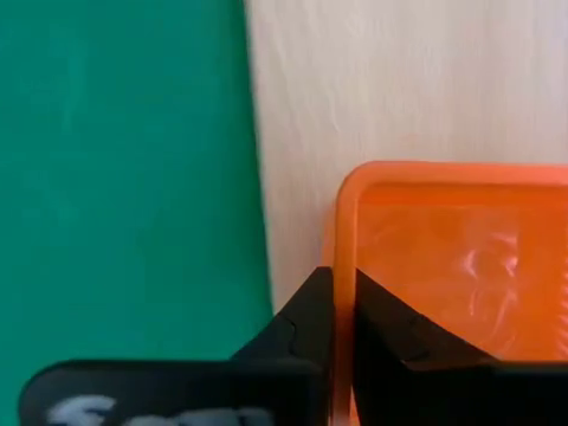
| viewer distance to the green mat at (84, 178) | 16.3 cm |
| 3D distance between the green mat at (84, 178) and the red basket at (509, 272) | 18.7 cm |
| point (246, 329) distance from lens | 18.3 cm |
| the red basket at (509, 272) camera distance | 16.4 cm |
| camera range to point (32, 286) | 16.4 cm |
